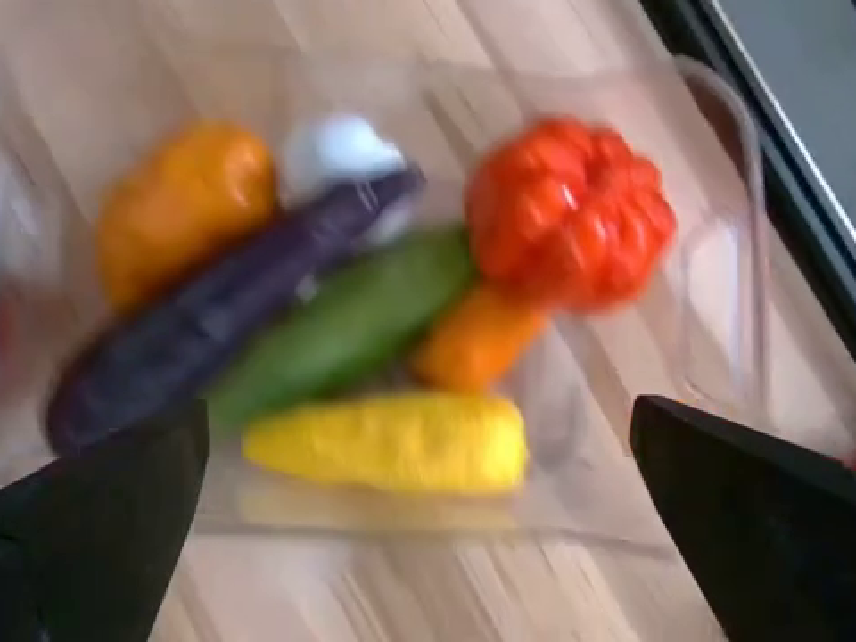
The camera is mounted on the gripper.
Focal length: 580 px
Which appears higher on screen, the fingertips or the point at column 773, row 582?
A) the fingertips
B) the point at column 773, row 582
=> A
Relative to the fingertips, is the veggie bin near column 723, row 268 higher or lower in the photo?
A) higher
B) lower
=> A
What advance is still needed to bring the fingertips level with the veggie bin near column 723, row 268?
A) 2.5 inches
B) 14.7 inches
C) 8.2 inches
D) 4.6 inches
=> C
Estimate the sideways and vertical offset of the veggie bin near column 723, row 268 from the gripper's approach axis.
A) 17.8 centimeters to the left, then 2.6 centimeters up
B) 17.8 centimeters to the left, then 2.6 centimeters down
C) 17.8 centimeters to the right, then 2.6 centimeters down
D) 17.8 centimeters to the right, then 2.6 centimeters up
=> C
